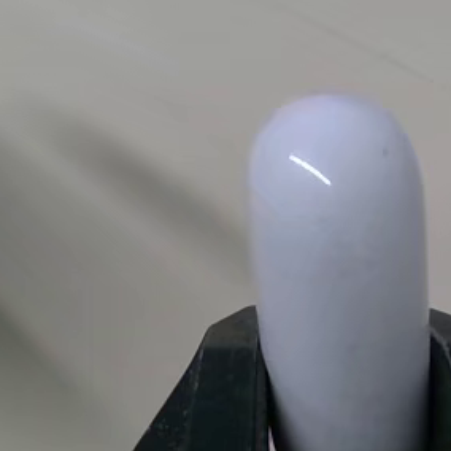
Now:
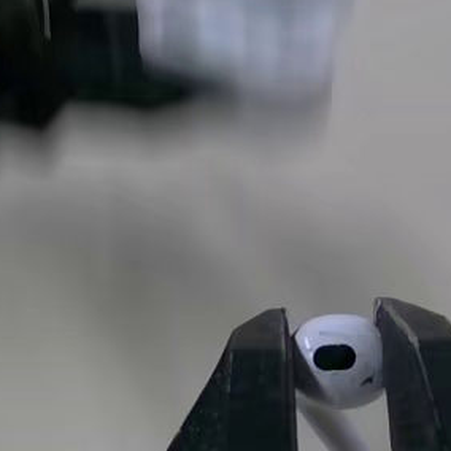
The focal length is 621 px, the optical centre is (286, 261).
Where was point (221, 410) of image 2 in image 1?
on the gripper
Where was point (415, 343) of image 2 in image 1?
on the gripper
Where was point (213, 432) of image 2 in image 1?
on the gripper
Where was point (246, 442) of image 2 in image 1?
on the gripper
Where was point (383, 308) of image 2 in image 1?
on the gripper
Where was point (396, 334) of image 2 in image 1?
on the gripper
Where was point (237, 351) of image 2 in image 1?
on the gripper
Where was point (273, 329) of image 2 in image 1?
on the gripper
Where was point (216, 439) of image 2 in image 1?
on the gripper
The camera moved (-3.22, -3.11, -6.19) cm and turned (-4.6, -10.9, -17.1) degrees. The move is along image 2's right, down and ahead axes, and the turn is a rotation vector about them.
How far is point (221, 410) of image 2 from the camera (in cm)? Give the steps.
Same point in image 1: it moves with the camera, so can't triangulate
Estimated depth ≈ 7.1 cm
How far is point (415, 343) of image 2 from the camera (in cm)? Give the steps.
Same point in image 1: it moves with the camera, so can't triangulate
Estimated depth ≈ 8.0 cm
